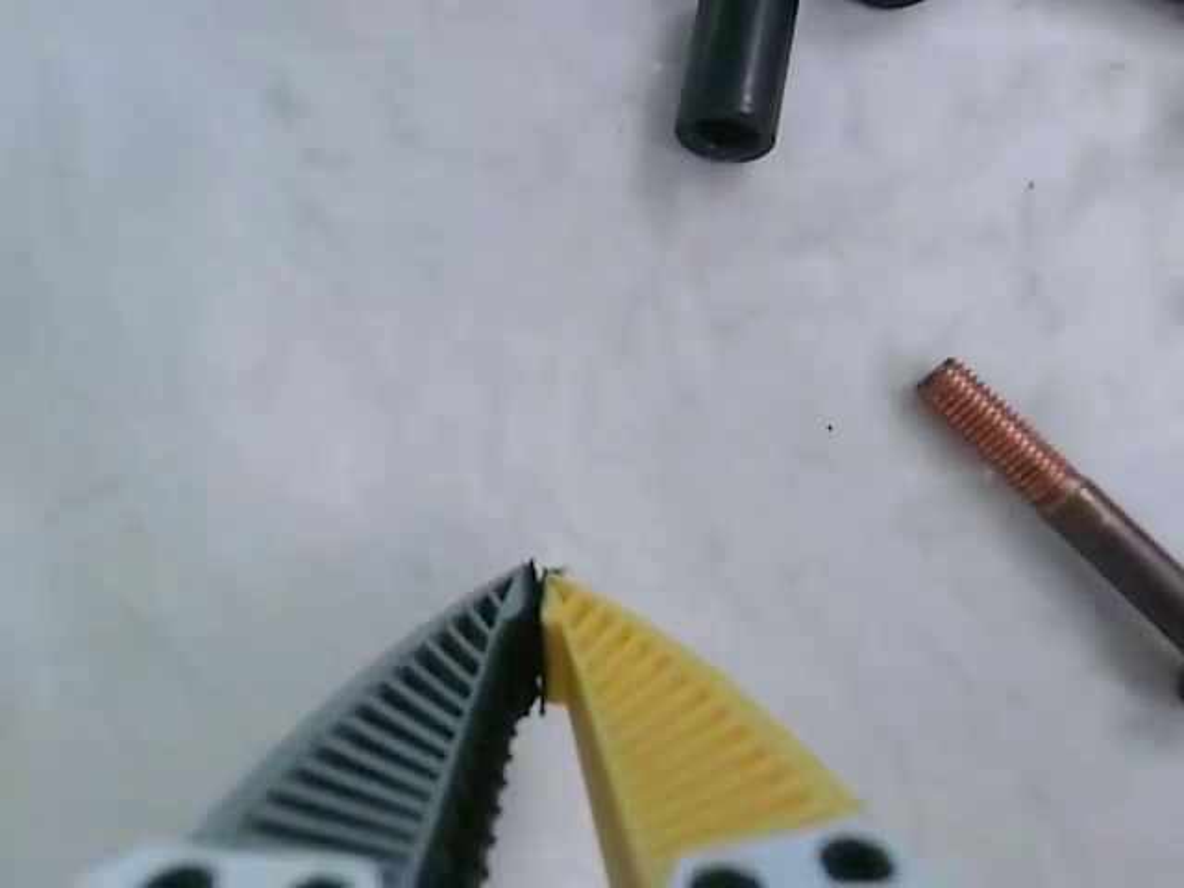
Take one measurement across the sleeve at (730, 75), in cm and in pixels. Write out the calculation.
Real size ≈ 1.7 cm
Opposite edges: (686, 68), (783, 85)
Size in the image = √((783 - 686)² + (85 - 68)²) = 98 px
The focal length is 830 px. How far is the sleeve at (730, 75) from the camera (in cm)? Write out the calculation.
Distance from the camera = focal length × real size / size in the image = 830 × 1.7 / 98 = 14.4 cm
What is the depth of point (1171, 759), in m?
0.136
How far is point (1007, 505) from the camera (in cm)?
14.4
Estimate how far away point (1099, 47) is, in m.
0.158
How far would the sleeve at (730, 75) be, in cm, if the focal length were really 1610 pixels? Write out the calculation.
Distance from the camera = focal length × real size / size in the image = 1610 × 1.7 / 98 = 27.9 cm
